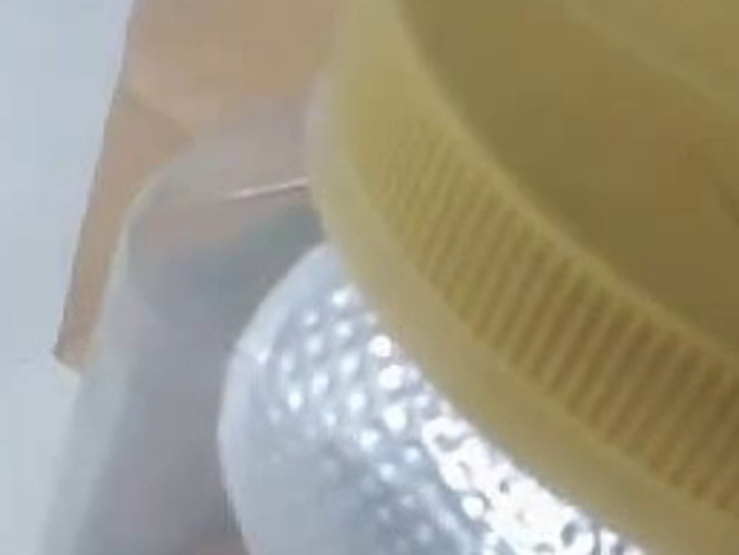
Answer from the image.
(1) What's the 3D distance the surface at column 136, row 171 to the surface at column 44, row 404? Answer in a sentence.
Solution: They're about 5.6 cm apart.
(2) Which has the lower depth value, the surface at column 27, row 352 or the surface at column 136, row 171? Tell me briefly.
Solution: Going with the surface at column 136, row 171.
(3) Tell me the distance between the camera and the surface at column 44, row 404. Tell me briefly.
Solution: About 28.1 cm from the camera.
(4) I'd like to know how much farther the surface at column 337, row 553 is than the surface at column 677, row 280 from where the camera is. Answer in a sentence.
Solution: I'd say 2.7 cm.
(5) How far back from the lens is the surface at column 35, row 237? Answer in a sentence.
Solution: The depth is 31.6 cm.
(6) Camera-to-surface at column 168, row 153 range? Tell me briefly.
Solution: About 24.6 cm.
